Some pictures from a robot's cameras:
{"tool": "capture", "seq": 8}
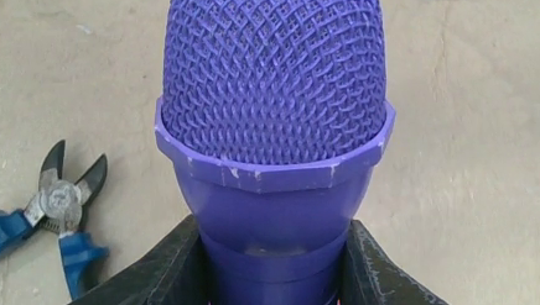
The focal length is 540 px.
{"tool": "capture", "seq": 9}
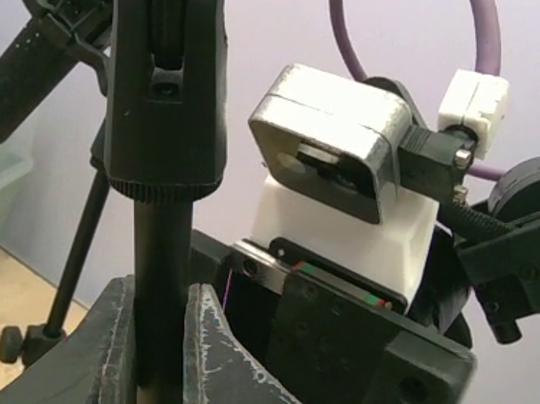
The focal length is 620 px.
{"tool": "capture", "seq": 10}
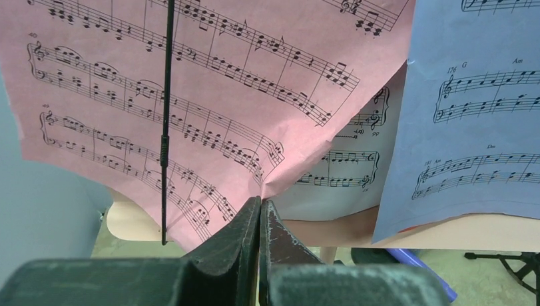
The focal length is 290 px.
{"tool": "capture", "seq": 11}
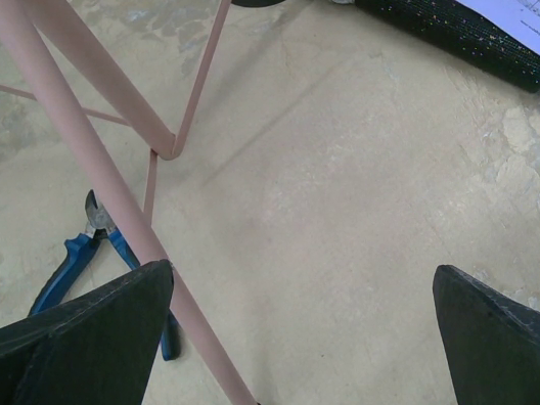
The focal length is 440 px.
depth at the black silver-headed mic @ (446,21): 362 mm.
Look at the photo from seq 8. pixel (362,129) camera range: 101 mm.
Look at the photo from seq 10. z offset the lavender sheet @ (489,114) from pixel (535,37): 22 mm.
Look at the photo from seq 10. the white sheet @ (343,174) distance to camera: 182 mm.
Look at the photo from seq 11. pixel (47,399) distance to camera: 87 mm.
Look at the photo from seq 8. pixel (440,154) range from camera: 294 mm.
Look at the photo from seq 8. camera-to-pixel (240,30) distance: 93 mm.
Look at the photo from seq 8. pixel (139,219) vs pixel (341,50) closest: Pixel (341,50).
